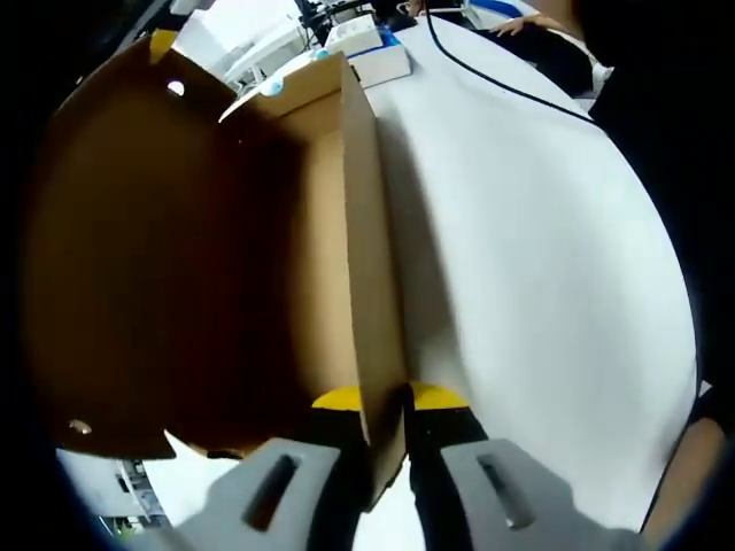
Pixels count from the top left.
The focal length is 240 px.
The distance from the camera to the surface at (395,209) is 18.4 cm.
The surface at (500,280) has a depth from the camera of 14.6 cm.
The segment joining the surface at (480,227) and the surface at (465,431) has a length of 13.3 cm.
